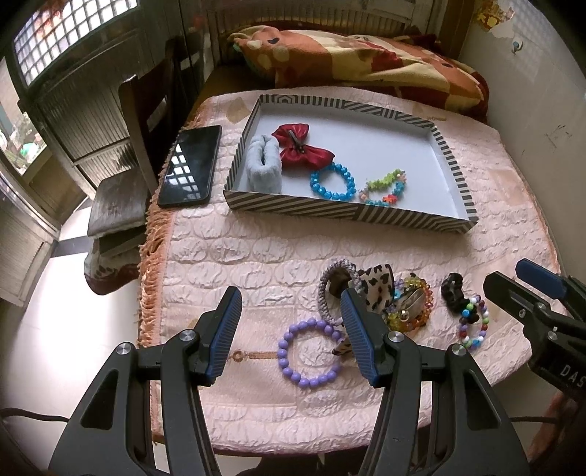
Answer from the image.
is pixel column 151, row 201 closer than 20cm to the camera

no

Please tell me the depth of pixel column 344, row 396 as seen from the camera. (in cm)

17.2cm

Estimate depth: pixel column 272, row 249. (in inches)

9.4in

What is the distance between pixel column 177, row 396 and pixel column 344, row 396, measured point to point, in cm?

18.2cm

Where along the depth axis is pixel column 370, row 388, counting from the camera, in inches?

6.9in

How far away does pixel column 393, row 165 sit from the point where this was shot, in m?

0.300m

